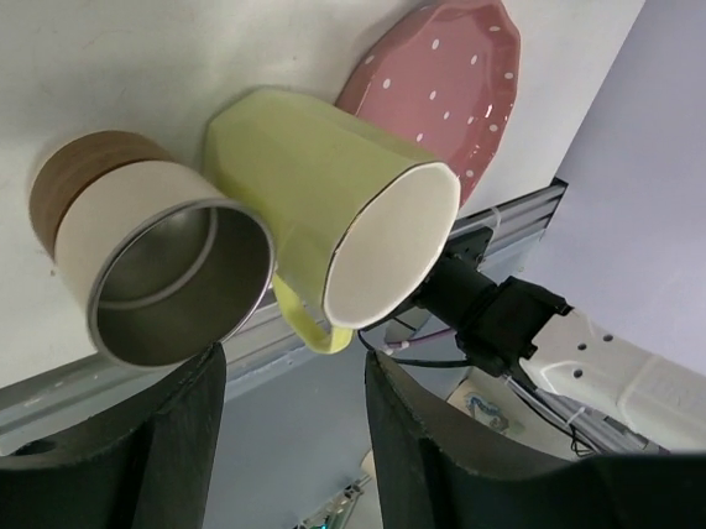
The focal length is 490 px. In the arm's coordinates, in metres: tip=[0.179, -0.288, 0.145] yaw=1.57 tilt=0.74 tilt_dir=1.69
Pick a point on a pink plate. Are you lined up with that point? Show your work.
Pink plate: pixel (434, 83)
Where the gripper would land, going straight down: (100, 176)
Offset right in the image ~ 0.227 m
Offset up in the image ~ -0.013 m, after correcting for the viewing angle (in raw pixels, the point is above the landing spot)
Image right, in the arm's axes = (cos(yaw), sin(yaw)) = (cos(1.57), sin(1.57)) = (0.001, 1.000)
Image up, in the arm's axes = (-sin(yaw), cos(yaw)) = (-1.000, 0.001)
Move = offset right * image right + offset up * image up = 0.227 * (0.001, 1.000) + (-0.013) * (-1.000, 0.001) = (0.013, 0.227) m
Goal = tip + move = (0.179, -0.288) + (0.013, 0.227) = (0.192, -0.061) m
Distance to move = sqrt(0.013**2 + 0.227**2) = 0.227 m
Lined up (within 0.02 m)? 0.227 >= 0.02, so no
